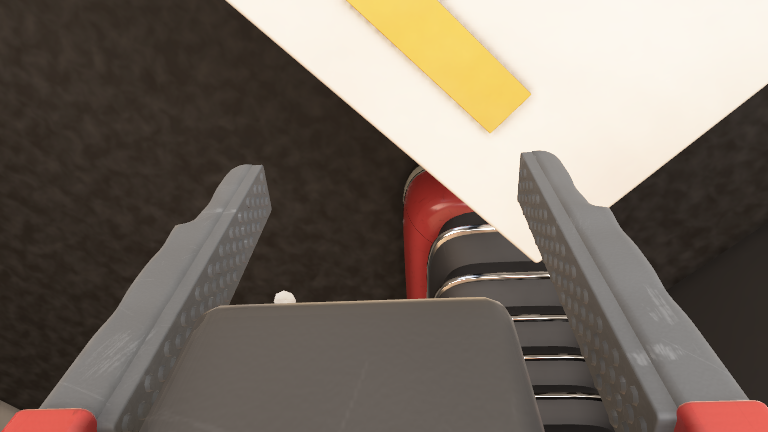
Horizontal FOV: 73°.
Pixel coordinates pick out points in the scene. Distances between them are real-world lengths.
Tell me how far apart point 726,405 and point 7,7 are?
58.37 inches

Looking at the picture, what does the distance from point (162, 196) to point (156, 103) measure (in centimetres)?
25.7

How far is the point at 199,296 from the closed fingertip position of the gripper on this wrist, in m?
0.076

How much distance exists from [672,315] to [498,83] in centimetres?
39.2

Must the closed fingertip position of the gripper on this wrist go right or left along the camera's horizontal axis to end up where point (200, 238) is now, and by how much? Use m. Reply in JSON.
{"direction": "left", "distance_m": 0.047}

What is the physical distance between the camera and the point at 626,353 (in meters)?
0.086

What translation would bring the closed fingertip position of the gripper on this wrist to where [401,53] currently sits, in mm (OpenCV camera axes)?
(13, -131, 285)

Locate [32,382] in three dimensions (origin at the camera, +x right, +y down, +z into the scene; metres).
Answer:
(-1.187, 0.562, 1.752)

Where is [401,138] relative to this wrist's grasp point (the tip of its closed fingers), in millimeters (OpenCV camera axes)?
(14, -62, 324)

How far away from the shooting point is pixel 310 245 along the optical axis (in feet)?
4.726

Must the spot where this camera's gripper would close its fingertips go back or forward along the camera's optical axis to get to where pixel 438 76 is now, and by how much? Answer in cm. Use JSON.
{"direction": "forward", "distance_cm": 28.8}

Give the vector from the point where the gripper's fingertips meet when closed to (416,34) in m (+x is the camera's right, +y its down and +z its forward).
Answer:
(0.025, -0.143, 0.271)

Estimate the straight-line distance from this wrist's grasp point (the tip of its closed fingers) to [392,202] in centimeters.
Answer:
119.7

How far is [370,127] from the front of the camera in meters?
1.265

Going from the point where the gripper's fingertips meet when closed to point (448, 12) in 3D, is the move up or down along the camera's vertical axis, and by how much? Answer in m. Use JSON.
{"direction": "up", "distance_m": 0.158}

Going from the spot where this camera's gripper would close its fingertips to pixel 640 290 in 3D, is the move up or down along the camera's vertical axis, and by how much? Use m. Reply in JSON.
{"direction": "down", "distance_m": 0.025}

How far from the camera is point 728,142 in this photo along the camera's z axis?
125.3cm

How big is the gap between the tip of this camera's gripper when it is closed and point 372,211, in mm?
1213

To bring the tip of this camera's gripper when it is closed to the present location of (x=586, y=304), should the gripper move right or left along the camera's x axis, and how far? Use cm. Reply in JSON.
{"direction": "right", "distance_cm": 3.8}

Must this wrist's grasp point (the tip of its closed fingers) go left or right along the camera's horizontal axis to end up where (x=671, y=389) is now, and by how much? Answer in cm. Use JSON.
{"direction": "right", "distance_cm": 4.1}
